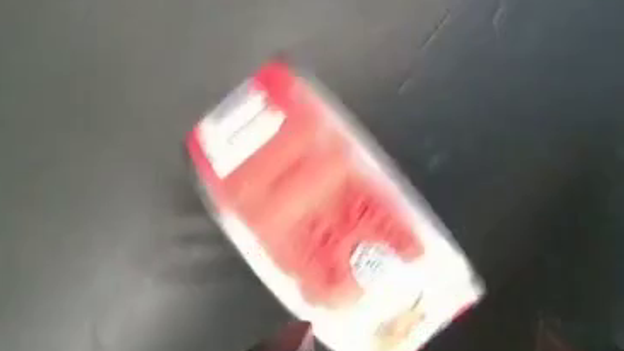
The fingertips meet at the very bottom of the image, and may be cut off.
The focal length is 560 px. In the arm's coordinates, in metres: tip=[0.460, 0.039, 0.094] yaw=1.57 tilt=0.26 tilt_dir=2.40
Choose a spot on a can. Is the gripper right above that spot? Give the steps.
Can: at (333, 220)
Where the gripper would land: (421, 325)
Error right in the picture ≈ -0.019 m
Error up in the picture ≈ 0.022 m
Picture right, in the arm's axes = (cos(yaw), sin(yaw)) = (cos(1.57), sin(1.57)) = (0.001, 1.000)
Picture up, in the arm's axes = (-sin(yaw), cos(yaw)) = (-1.000, 0.001)
Move = error right × picture right + error up × picture up = -0.019 × (0.001, 1.000) + 0.022 × (-1.000, 0.001) = (-0.022, -0.019) m
New position = tip + move = (0.460, 0.039) + (-0.022, -0.019) = (0.438, 0.020) m
Length of the move = √((-0.022)² + (-0.019)²) = 0.029 m
Lined up (within 0.02 m)? 0.029 ≥ 0.02, so no
